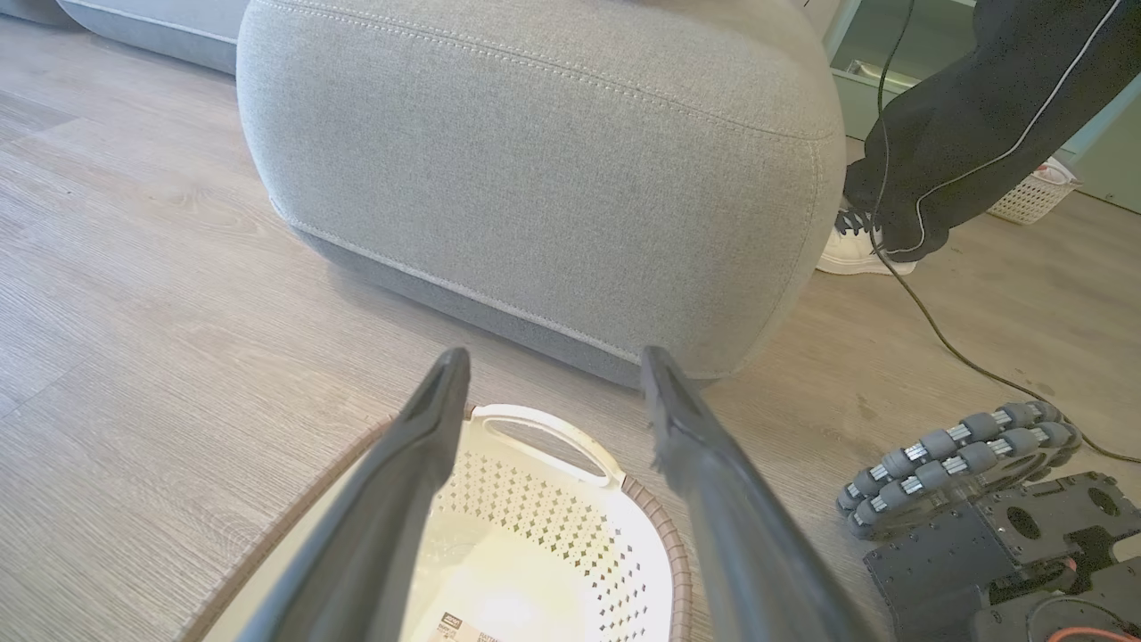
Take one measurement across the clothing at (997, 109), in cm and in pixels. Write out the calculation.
Real size ≈ 18.6 cm
Endpoints: (954, 62), (1044, 159)
Size in the image = √((1044 - 954)² + (159 - 62)²) = 132 px
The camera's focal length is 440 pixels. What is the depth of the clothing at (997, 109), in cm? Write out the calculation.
Depth = focal length × real size / size in the image = 440 × 18.6 / 132 = 62.0 cm
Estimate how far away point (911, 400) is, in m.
0.609
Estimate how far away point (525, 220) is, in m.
0.368
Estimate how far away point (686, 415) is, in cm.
8.4
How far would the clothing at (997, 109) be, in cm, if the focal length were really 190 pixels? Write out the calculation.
Depth = focal length × real size / size in the image = 190 × 18.6 / 132 = 26.8 cm
